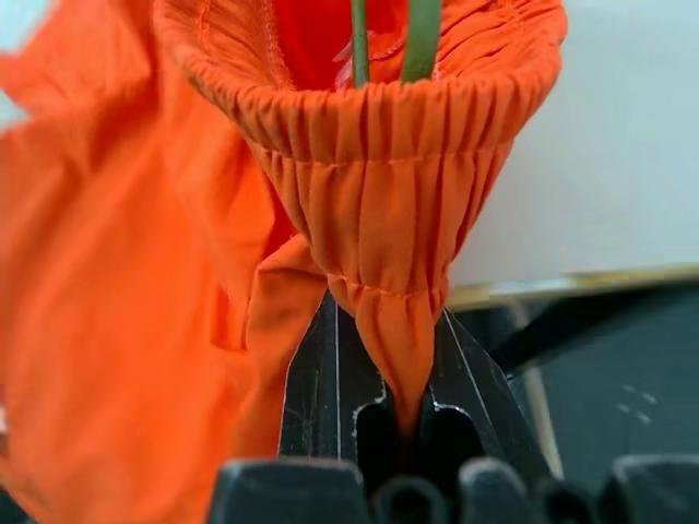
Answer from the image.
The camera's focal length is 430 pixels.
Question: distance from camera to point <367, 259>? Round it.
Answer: Roughly 6 centimeters.

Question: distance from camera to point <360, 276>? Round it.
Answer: Roughly 6 centimeters.

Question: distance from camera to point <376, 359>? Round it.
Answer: Roughly 6 centimeters.

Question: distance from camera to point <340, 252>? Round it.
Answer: Roughly 6 centimeters.

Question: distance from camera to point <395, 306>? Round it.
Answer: Roughly 6 centimeters.

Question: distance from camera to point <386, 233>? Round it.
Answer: Roughly 6 centimeters.

